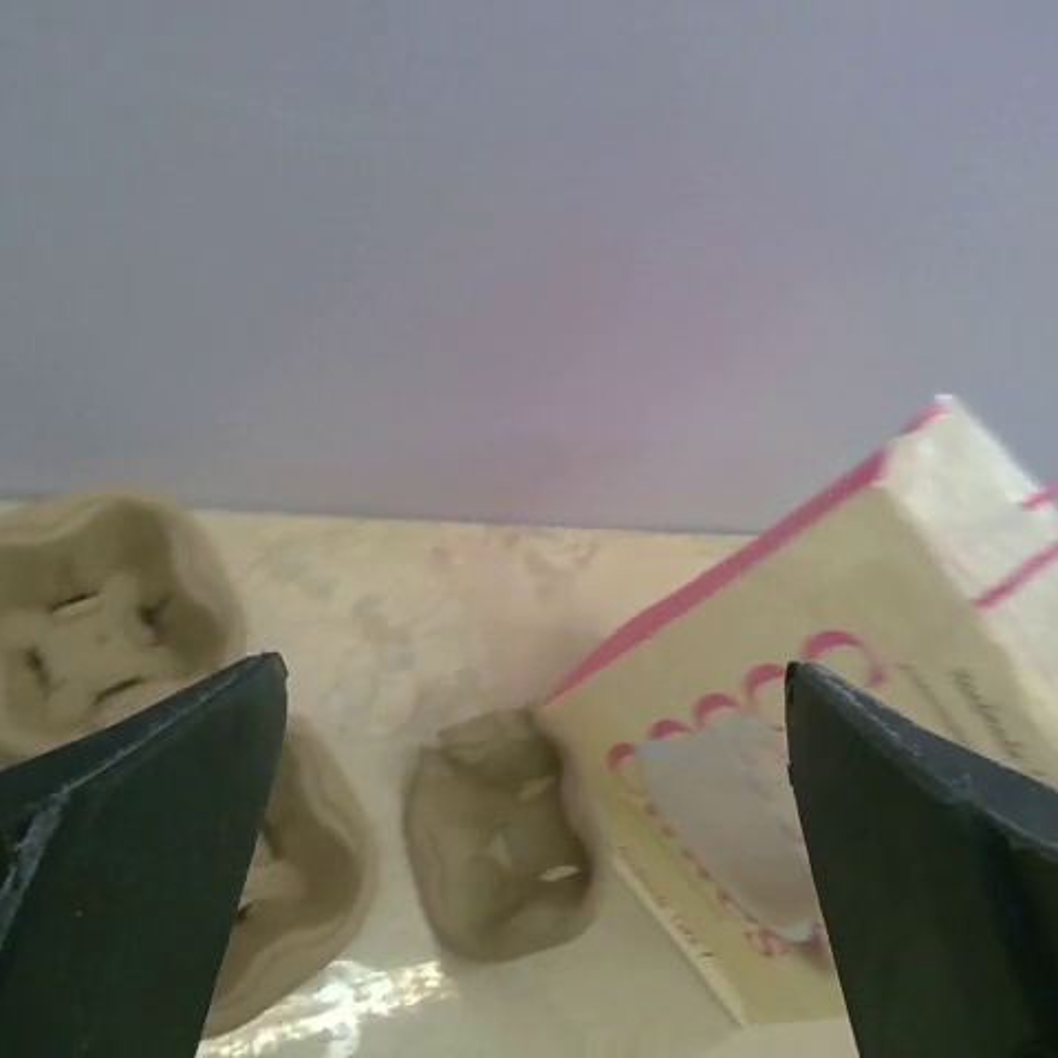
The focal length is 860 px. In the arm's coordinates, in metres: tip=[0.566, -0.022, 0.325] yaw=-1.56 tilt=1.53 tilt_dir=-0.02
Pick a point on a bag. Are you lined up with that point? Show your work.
Bag: at (933, 574)
Where the gripper would land if lowered vertically: (193, 992)
Offset right in the image: about 0.175 m
Offset up in the image: about 0.105 m
Image right, in the arm's axes = (cos(yaw), sin(yaw)) = (cos(-1.56), sin(-1.56)) = (0.011, -1.000)
Image up, in the arm's axes = (-sin(yaw), cos(yaw)) = (1.000, 0.011)
Move = offset right * image right + offset up * image up = 0.175 * (0.011, -1.000) + 0.105 * (1.000, 0.011) = (0.107, -0.174) m
New position = tip + move = (0.566, -0.022) + (0.107, -0.174) = (0.673, -0.196) m
Distance to move = sqrt(0.107^2 + (-0.174)^2) = 0.204 m
Lined up (within 0.02 m)? 0.204 >= 0.02, so no
